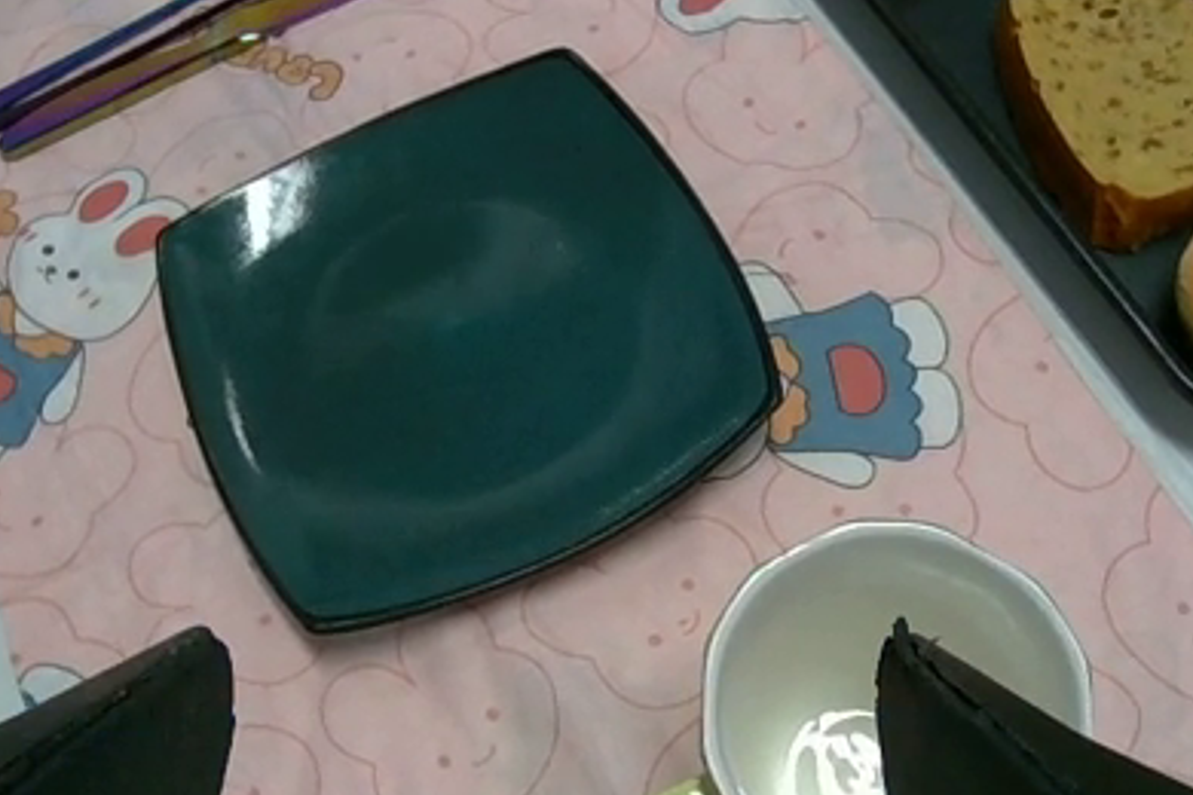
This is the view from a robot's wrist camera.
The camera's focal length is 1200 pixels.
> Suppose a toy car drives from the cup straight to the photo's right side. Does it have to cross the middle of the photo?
no
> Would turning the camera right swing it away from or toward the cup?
toward
